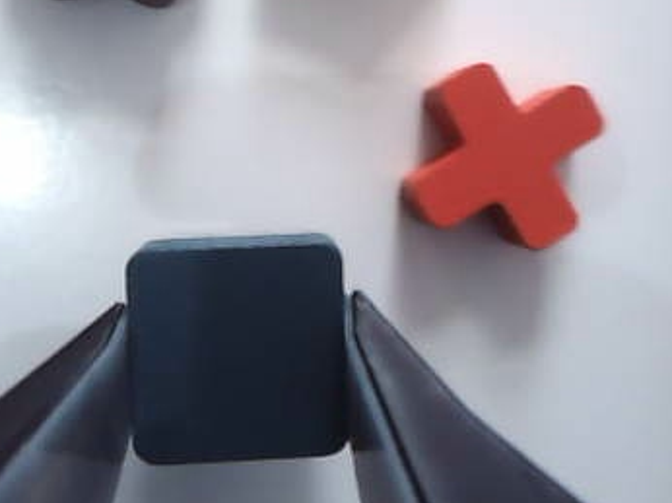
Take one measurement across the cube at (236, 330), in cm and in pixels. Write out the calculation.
Real size ≈ 2.8 cm
Edge pixels: (234, 238), (240, 461)
Apparent size = √((240 - 234)² + (461 - 238)²) = 223 px
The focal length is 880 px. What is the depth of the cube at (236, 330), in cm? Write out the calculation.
Depth = focal length · real size / apparent size = 880 · 2.8 / 223 = 11.0 cm
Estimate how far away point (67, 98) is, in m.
0.16
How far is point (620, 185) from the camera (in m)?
0.17
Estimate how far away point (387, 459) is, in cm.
7.9
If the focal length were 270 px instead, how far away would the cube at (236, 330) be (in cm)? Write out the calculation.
Depth = focal length · real size / apparent size = 270 · 2.8 / 223 = 3.4 cm
